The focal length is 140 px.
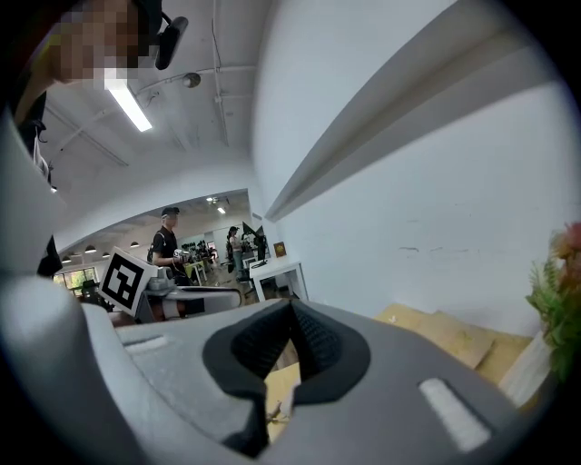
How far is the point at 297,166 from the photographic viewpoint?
0.77 meters

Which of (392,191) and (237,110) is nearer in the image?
(392,191)

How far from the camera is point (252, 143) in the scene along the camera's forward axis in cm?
213.9

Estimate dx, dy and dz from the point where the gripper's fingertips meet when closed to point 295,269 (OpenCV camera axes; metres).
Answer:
(0.068, 0.412, 1.566)

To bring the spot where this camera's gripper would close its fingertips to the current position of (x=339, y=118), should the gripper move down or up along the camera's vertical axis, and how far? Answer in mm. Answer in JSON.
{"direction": "up", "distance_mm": 457}

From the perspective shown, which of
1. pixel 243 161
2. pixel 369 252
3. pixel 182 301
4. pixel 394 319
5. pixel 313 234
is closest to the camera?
pixel 182 301

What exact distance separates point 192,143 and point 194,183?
94.4 cm

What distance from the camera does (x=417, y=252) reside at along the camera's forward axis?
0.38 m

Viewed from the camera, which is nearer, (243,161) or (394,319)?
(394,319)

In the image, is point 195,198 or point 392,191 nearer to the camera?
point 392,191

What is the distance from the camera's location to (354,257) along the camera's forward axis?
728 millimetres

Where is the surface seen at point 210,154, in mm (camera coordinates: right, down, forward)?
(-1761, -1692, 2512)

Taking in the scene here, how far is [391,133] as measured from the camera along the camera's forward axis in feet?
1.18

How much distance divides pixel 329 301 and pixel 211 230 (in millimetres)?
4890

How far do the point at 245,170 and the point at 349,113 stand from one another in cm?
277.2

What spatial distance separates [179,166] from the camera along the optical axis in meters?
2.32

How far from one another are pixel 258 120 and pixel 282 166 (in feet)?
3.60

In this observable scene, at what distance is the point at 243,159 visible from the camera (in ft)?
8.87

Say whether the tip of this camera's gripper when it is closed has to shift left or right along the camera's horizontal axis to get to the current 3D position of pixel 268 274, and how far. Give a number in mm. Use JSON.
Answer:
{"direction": "left", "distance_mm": 253}

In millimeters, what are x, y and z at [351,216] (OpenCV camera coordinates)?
(323, -82, 685)

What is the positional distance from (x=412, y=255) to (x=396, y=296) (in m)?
0.22

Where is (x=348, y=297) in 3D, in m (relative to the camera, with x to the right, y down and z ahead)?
(0.396, 0.450, 0.849)

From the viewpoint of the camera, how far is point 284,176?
3.314ft

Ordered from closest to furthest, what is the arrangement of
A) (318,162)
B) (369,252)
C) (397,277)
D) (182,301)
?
(182,301) → (397,277) → (369,252) → (318,162)

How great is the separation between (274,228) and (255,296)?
1.53 m

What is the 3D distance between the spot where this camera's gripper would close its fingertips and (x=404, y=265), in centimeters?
56.8

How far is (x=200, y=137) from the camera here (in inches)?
88.57
